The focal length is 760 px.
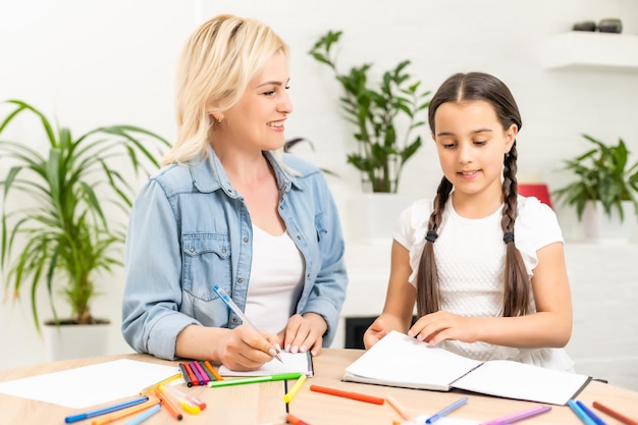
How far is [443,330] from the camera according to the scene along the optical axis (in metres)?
1.36

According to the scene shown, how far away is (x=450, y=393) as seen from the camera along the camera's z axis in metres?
1.20

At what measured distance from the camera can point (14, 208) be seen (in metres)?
2.92

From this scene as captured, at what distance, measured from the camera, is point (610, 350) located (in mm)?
3244

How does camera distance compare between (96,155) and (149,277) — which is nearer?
(149,277)

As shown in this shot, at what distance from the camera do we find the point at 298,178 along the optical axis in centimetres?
181

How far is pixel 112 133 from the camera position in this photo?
8.95ft

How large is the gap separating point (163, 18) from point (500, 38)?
1483 millimetres

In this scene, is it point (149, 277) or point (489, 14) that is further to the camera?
point (489, 14)

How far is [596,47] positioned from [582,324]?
1.20 metres

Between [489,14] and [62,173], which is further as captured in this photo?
[489,14]

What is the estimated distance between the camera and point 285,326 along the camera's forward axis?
1.70 m

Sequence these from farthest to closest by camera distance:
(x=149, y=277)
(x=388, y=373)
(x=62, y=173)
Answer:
(x=62, y=173) > (x=149, y=277) > (x=388, y=373)

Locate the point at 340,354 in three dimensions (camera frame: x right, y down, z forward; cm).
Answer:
(4, 28, 150)

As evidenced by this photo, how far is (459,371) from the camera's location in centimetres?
127

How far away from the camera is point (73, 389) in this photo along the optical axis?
122cm

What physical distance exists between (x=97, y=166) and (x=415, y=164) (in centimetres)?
133

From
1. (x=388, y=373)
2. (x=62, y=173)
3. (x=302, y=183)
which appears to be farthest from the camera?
(x=62, y=173)

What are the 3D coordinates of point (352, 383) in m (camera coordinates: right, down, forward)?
(0.05, 0.28, 1.27)

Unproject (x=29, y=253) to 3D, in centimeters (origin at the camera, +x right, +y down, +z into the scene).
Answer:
(-111, 16, 292)

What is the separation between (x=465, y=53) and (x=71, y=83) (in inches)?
65.6

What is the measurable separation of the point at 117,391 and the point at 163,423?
18cm

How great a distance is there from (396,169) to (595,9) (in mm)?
1244
